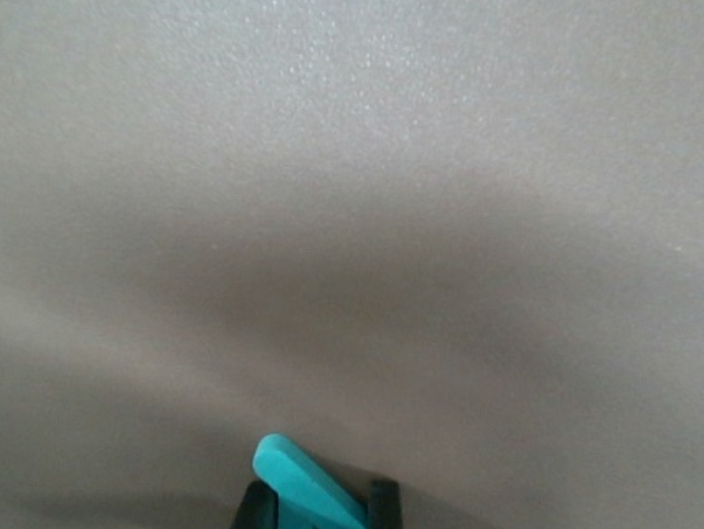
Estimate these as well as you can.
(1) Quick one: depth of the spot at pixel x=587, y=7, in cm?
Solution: 13.3 cm
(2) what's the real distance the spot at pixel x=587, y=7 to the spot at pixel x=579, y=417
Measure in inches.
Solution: 3.6 in
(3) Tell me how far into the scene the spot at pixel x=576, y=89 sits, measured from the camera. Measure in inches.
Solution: 5.4 in
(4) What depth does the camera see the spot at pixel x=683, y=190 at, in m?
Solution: 0.140 m
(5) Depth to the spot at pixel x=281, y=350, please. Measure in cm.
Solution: 14.7 cm
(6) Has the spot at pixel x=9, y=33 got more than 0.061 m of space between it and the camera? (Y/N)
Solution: Y
